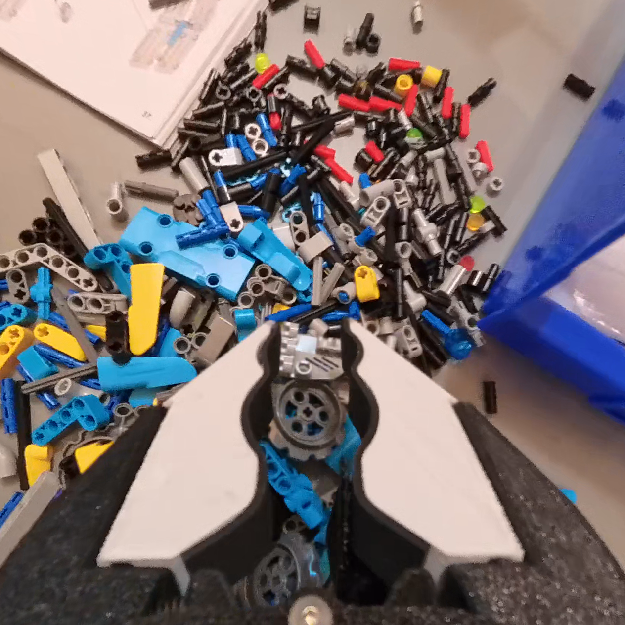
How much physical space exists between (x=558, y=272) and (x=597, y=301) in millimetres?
67

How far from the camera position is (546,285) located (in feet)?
0.431

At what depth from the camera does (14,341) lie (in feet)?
0.565

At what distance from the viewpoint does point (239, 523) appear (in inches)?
2.51

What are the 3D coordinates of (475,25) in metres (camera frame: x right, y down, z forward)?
(0.086, -0.147, 0.232)

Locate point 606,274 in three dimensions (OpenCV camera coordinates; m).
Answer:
(0.122, -0.014, 0.166)

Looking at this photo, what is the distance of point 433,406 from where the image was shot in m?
0.090

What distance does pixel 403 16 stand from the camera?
22.9cm

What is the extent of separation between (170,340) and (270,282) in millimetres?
52

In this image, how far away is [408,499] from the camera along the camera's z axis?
67 mm

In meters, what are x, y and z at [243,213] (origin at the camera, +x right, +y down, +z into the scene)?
(-0.032, -0.044, 0.195)

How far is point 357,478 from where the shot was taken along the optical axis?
0.237 feet

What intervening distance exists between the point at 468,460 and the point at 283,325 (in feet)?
0.354

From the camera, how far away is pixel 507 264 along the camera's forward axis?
202 mm

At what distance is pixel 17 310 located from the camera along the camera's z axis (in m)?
0.176
